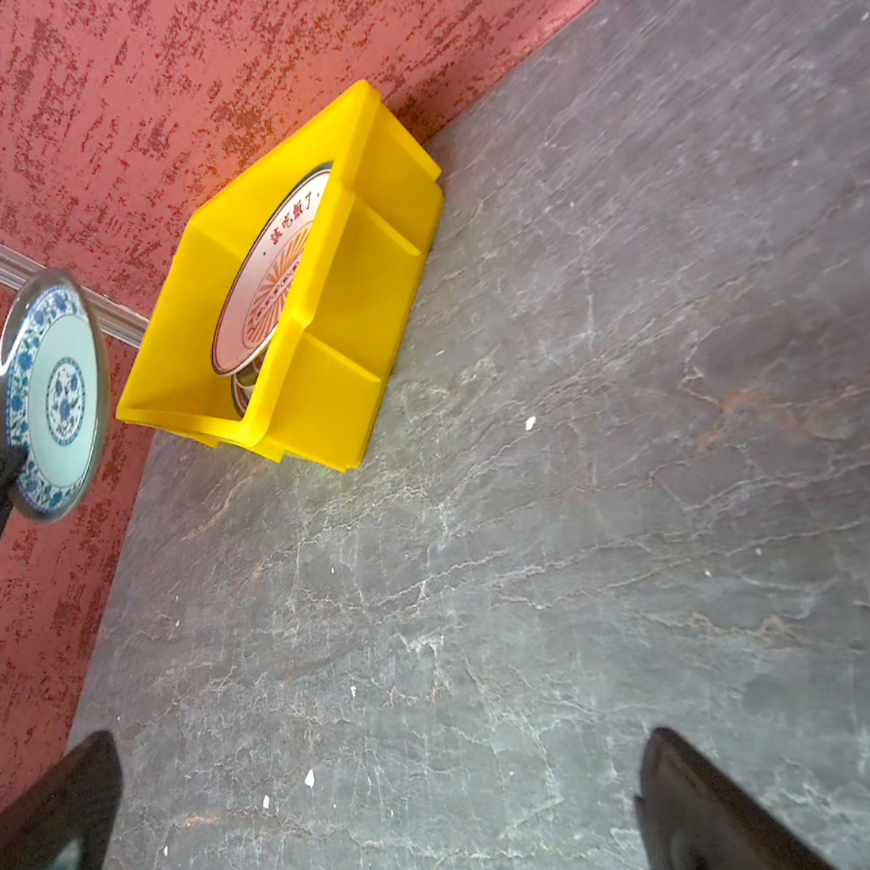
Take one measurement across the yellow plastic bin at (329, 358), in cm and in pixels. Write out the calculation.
True size: about 24.4 cm
Opposite edges: (236, 444), (350, 89)
Size in the image = sqrt((350 - 236)^2 + (444 - 89)^2) = 373 px
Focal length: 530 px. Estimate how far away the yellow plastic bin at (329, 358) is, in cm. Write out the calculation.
Distance from the camera = focal length * true size / size in the image = 530 * 24.4 / 373 = 34.7 cm
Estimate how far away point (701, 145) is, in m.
0.263
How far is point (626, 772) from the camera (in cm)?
20.3
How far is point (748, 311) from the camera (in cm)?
22.2
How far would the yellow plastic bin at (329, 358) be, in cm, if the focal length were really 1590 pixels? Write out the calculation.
Distance from the camera = focal length * true size / size in the image = 1590 * 24.4 / 373 = 104.0 cm
